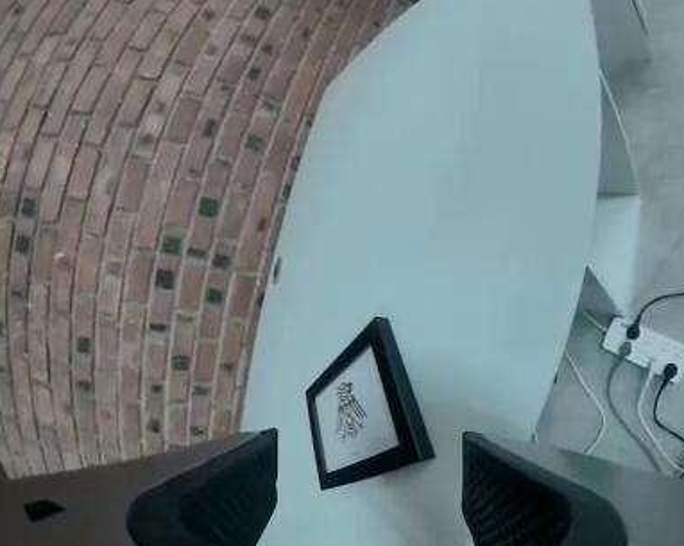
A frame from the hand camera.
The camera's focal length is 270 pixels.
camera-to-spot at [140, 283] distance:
55 centimeters
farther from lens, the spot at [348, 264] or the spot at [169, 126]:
The spot at [169, 126]
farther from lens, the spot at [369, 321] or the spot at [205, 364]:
The spot at [205, 364]
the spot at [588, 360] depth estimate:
55 centimeters
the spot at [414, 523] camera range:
15 centimeters
